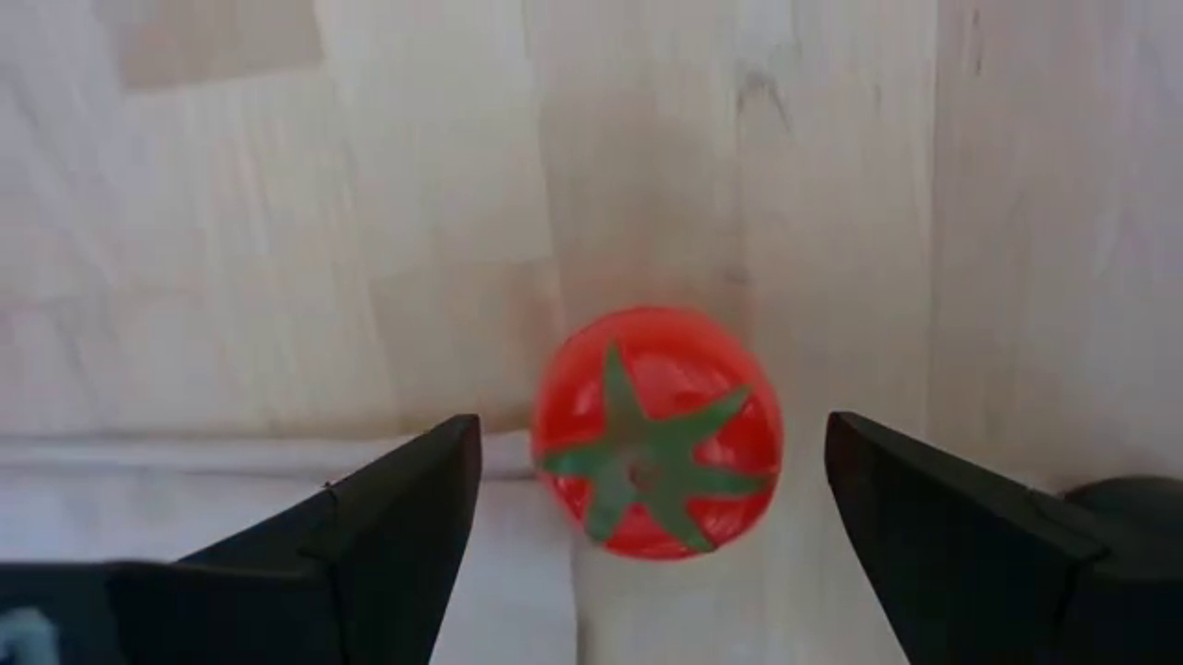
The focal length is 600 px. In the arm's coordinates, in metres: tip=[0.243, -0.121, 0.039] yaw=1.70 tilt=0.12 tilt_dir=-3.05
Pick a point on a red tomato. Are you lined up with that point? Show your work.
Red tomato: pixel (657, 435)
Spot straight below the gripper: (649, 423)
Error right in the picture ~ 0.002 m
Error up in the picture ~ -0.003 m
Picture right, in the arm's axes = (cos(yaw), sin(yaw)) = (cos(1.70), sin(1.70)) = (-0.129, 0.992)
Picture up, in the arm's axes = (-sin(yaw), cos(yaw)) = (-0.992, -0.129)
Move = error right * picture right + error up * picture up = 0.002 * (-0.129, 0.992) + (-0.003) * (-0.992, -0.129) = (0.003, 0.002) m
New position = tip + move = (0.243, -0.121) + (0.003, 0.002) = (0.246, -0.119) m
Length of the move = sqrt(0.003**2 + 0.002**2) = 0.004 m
Lined up (within 0.02 m)? 0.004 < 0.02, so yes
